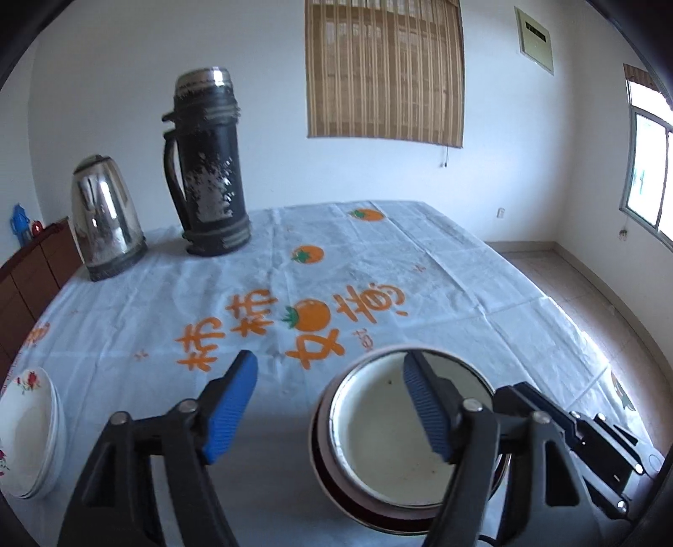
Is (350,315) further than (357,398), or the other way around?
(350,315)

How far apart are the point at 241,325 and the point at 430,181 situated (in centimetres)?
190.3

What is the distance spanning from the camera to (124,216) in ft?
1.26

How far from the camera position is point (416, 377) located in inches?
4.21

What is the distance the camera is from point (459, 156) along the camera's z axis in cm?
164.1

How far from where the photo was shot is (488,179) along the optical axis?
1776 mm

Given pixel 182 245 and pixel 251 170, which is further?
pixel 251 170

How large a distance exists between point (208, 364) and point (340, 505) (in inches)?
7.67

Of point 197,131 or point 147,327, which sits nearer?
point 147,327

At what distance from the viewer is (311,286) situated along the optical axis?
0.35m

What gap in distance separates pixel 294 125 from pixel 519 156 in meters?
2.00

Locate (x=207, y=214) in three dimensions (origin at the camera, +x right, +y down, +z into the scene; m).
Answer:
(-0.203, -0.123, 0.383)

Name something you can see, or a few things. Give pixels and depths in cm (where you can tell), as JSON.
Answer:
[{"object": "steel kettle", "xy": [105, 219]}, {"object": "desk", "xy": [421, 269], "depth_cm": 38.3}, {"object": "black thermos", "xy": [208, 168], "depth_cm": 34.2}, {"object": "dark red bowl", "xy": [337, 497], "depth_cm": 9.9}]

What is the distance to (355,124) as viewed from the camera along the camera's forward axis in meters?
1.47

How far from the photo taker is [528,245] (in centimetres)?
223.0

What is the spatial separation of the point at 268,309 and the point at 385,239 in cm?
27.0

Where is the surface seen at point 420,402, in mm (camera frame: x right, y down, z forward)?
(39, 49, 98)

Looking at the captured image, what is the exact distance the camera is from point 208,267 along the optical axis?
1.286ft
